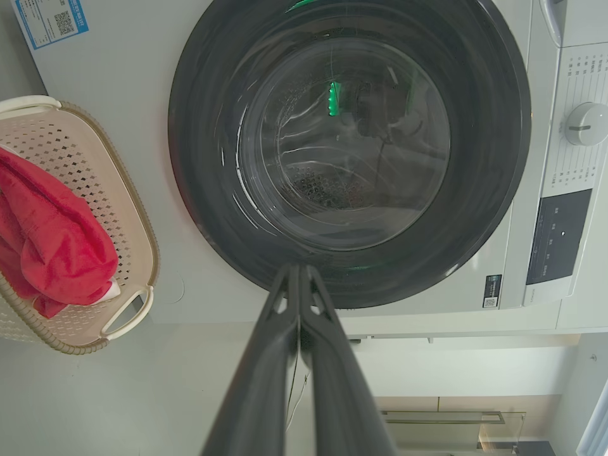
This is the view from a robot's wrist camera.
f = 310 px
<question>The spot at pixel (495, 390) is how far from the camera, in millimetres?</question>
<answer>About 3224 millimetres</answer>
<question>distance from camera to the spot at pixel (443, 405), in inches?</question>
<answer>About 133 inches</answer>
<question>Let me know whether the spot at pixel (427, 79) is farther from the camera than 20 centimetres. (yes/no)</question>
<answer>Yes</answer>
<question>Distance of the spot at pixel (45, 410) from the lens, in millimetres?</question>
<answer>About 421 millimetres</answer>
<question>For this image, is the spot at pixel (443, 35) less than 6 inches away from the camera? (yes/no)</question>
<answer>No</answer>
